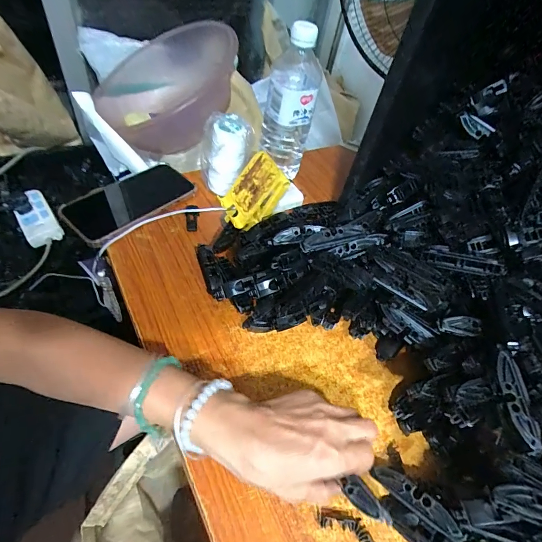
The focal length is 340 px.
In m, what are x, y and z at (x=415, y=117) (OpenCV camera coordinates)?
(0.168, -0.179, 0.400)

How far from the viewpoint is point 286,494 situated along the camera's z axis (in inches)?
9.77

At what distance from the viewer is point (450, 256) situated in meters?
0.35

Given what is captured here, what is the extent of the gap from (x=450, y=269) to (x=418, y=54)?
0.21 meters

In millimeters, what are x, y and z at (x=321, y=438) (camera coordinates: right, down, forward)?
(37, 122, 249)

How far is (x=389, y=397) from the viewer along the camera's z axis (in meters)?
0.36

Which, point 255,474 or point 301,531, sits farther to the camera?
point 301,531

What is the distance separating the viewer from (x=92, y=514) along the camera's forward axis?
1.429 feet

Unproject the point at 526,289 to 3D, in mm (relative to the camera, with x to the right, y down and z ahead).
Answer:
(241, 18, 324)

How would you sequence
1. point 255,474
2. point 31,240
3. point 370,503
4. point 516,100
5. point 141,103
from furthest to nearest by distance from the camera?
point 141,103 → point 31,240 → point 516,100 → point 370,503 → point 255,474

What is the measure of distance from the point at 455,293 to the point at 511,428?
4.86 inches

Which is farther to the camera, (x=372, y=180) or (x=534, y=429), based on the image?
(x=372, y=180)

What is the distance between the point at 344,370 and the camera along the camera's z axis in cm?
37.4

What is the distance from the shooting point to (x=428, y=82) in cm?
36.7

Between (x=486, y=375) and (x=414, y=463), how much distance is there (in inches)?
4.38

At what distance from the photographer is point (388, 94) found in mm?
361

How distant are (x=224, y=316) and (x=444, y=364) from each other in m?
0.23

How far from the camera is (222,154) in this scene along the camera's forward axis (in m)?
0.46

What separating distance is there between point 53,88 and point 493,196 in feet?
4.02

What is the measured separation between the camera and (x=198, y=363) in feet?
1.16

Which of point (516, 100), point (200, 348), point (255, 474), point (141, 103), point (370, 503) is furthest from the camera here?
point (141, 103)

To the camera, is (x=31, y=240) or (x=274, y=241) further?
(x=31, y=240)

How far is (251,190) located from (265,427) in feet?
0.95
